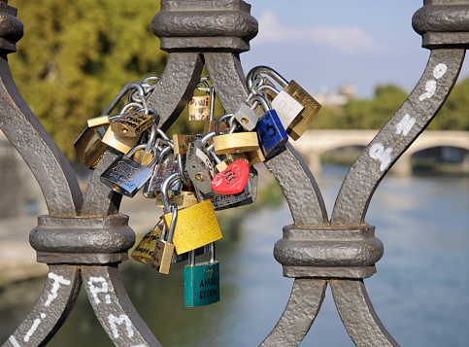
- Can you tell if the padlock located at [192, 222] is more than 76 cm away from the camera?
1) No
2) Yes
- 2
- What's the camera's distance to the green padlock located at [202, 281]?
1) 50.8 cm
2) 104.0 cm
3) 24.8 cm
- 2
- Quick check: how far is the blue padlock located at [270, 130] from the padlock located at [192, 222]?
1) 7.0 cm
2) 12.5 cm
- 2
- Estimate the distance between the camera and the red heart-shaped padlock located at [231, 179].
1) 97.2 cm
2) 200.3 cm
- 1
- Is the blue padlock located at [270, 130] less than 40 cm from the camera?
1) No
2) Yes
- 1
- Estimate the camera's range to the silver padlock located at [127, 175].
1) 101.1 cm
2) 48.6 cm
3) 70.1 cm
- 1
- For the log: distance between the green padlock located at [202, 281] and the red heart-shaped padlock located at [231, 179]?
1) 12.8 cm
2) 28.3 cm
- 1
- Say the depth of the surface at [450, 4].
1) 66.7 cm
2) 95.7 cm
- 2
